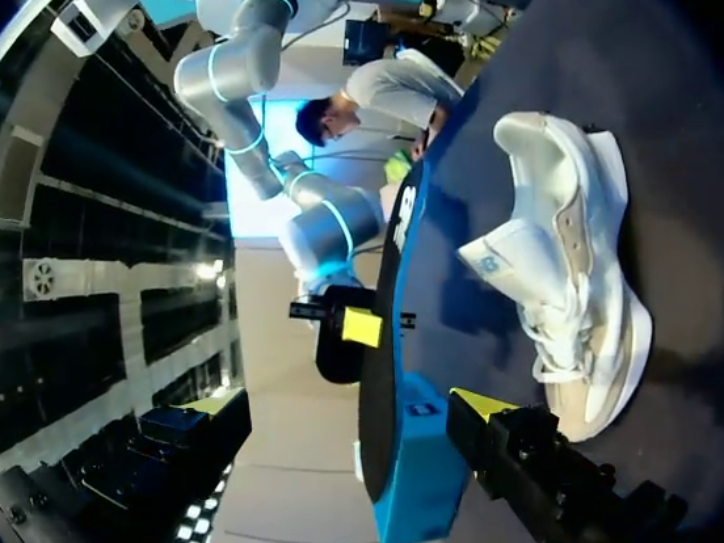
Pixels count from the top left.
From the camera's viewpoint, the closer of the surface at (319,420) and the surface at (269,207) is the surface at (269,207).
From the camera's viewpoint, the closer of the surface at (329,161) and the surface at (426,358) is the surface at (426,358).
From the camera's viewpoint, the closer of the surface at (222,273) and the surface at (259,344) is the surface at (259,344).
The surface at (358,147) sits 2.1 m from the camera.
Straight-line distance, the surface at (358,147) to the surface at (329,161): 0.3 m.
